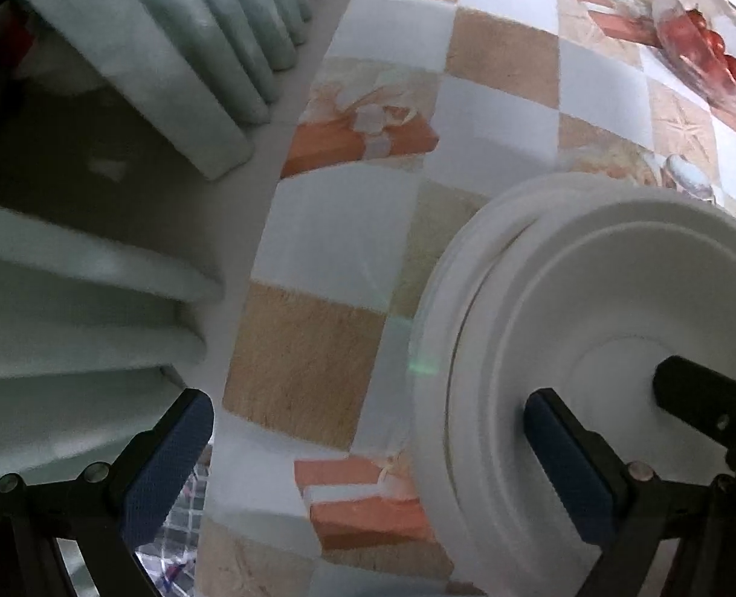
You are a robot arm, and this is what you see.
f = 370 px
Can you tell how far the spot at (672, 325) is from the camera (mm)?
about 115 millimeters
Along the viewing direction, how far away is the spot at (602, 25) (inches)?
about 6.4 inches
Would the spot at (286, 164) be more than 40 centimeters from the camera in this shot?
no
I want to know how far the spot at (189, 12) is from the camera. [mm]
about 381 millimeters
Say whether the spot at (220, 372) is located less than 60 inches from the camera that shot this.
yes
